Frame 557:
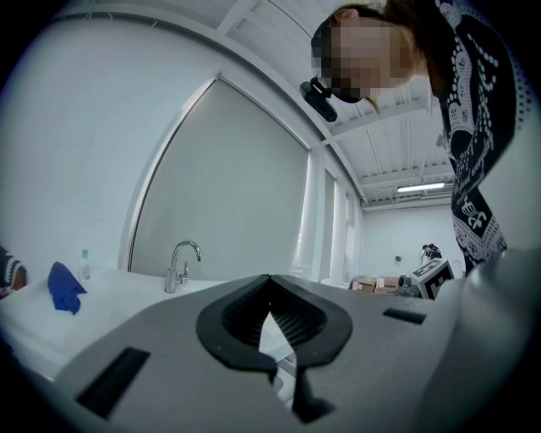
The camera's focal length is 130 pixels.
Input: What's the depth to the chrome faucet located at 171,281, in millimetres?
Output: 450 mm
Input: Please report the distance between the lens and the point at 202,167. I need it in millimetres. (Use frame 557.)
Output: 815 mm
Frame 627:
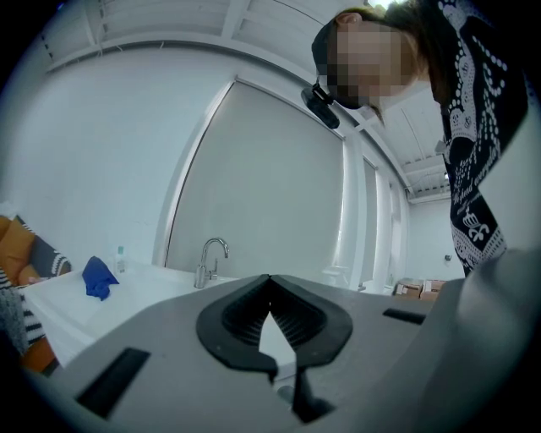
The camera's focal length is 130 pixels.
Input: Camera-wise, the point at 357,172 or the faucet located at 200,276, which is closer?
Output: the faucet located at 200,276
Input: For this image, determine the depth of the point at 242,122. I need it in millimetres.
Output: 945 mm
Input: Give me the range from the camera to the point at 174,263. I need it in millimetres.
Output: 661 mm
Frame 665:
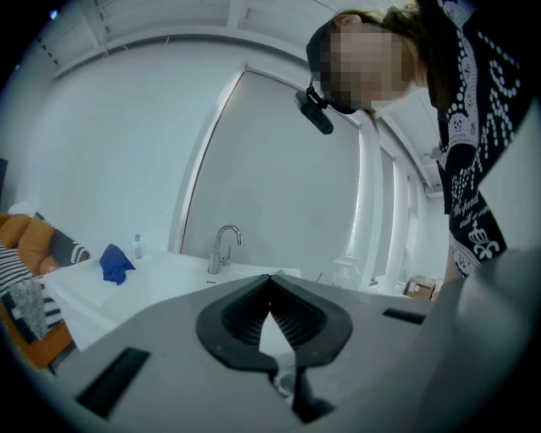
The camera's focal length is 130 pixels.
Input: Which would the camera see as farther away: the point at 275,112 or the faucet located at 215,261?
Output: the point at 275,112
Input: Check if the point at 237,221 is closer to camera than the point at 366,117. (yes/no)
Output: yes
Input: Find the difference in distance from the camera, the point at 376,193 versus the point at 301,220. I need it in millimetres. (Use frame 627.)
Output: 775 mm
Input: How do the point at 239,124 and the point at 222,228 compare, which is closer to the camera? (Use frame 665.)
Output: the point at 222,228
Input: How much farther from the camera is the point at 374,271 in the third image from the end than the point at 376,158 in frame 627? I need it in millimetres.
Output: 1185 mm
